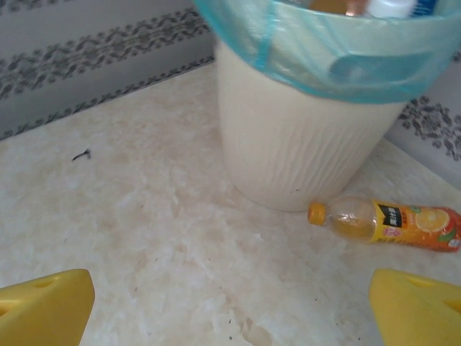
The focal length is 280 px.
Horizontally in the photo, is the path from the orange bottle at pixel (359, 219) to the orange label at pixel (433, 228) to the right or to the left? Right.
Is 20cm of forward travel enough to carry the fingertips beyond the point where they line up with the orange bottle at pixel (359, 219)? No.
